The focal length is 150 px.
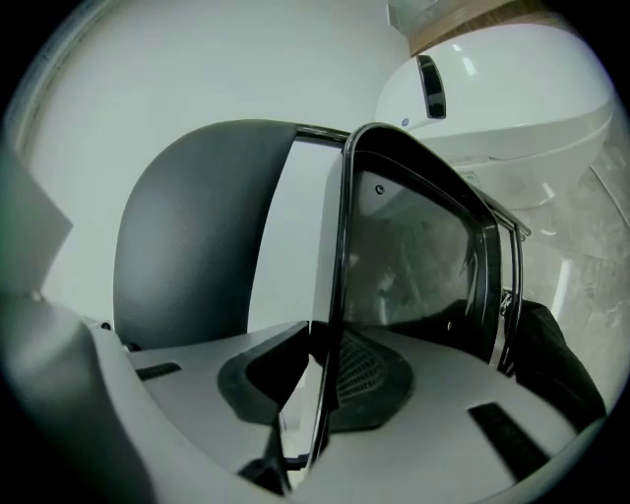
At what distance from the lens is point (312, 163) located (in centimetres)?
45.1

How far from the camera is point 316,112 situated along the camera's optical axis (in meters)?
0.422

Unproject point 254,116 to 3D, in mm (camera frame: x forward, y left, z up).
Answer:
(367, 197, 425)

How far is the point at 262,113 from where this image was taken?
37.2 cm

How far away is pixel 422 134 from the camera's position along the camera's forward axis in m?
0.242

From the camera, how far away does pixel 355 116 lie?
46.4cm

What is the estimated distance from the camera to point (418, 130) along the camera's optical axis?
0.246 meters

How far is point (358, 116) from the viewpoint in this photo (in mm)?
467

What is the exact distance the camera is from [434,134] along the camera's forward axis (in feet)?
0.722

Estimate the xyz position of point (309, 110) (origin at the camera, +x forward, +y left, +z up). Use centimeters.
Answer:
(41.3, 2.1, 48.4)

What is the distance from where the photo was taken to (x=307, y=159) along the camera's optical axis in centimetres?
44.4

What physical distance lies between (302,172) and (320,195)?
0.093m

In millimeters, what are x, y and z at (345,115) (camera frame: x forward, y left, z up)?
(452, -112, 507)
